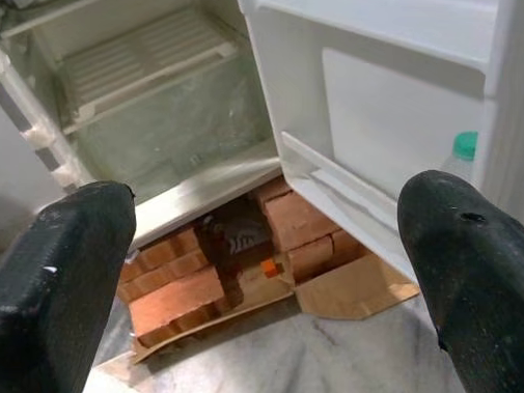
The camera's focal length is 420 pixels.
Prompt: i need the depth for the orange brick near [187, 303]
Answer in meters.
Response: Seen from the camera, the orange brick near [187, 303] lies at a depth of 0.903 meters.

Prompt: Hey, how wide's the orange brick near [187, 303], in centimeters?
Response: For the orange brick near [187, 303], the width is 10.9 centimeters.

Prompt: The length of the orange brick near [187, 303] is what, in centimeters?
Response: Based on the photo, the length of the orange brick near [187, 303] is estimated at 20.7 centimeters.

